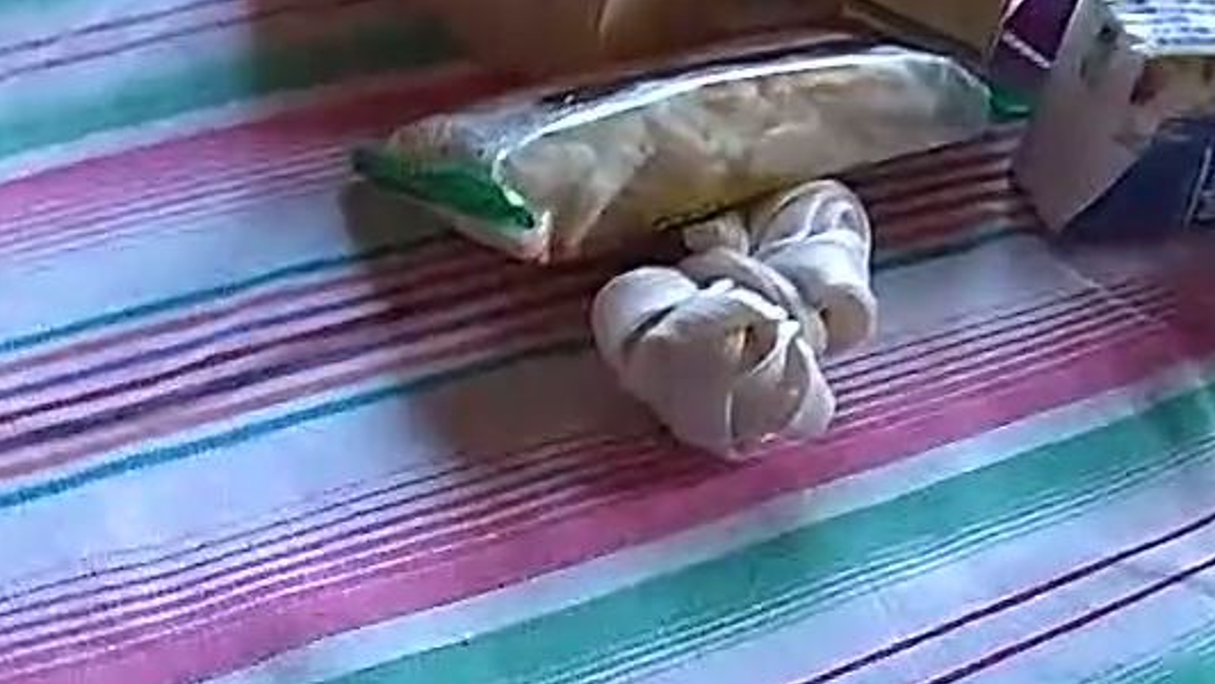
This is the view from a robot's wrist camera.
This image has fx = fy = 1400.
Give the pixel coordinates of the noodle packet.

(x=682, y=137)

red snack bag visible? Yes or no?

No.

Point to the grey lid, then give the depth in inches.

I can't see the grey lid here.

